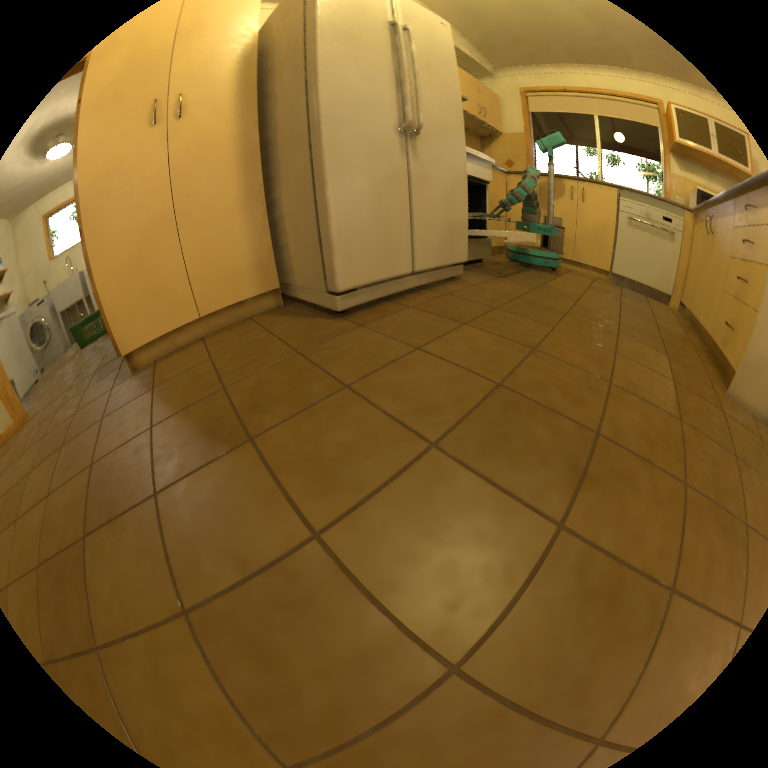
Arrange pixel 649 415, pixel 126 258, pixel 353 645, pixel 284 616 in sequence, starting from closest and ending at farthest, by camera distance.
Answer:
pixel 353 645
pixel 284 616
pixel 649 415
pixel 126 258

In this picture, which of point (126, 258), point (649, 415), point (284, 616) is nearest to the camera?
point (284, 616)

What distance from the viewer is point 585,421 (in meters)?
0.452

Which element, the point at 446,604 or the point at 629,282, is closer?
the point at 446,604

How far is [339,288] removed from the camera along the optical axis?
2.924ft

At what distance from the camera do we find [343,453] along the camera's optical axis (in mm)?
449

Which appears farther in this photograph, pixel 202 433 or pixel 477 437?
pixel 202 433

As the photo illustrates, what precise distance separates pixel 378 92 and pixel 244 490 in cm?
129.2

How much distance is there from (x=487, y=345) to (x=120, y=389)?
1352 millimetres

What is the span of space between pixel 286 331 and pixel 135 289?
66.5 cm

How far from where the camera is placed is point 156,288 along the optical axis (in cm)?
72.4

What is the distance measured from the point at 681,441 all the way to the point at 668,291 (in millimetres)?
2015

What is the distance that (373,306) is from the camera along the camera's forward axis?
1058 mm

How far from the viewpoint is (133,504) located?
0.327 metres

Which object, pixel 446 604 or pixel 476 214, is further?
pixel 476 214

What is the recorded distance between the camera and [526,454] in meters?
0.410

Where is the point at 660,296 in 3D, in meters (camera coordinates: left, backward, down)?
(-2.342, -1.305, -0.741)

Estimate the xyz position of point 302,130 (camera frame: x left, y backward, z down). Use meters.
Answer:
(0.284, -0.604, -0.883)

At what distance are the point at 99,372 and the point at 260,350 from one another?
1163 mm

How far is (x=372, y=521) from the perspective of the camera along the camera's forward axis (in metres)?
0.341

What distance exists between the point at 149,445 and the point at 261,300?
85.7 centimetres

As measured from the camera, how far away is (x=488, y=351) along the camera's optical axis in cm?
70.6

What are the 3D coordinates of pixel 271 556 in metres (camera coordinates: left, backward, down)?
(0.155, -0.293, 0.237)
